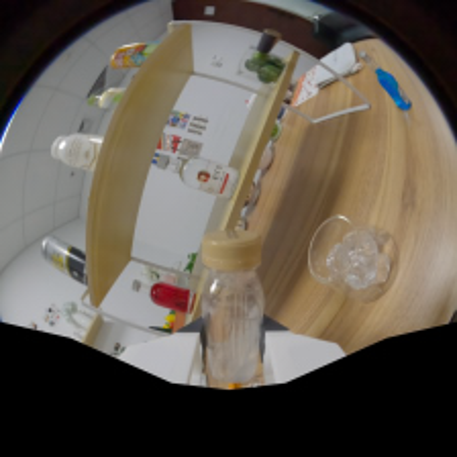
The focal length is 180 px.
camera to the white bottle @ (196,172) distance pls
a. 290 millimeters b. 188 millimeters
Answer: b.
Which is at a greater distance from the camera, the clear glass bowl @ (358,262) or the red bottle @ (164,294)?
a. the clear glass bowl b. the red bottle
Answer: b.
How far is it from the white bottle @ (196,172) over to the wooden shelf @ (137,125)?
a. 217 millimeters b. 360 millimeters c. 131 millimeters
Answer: c.
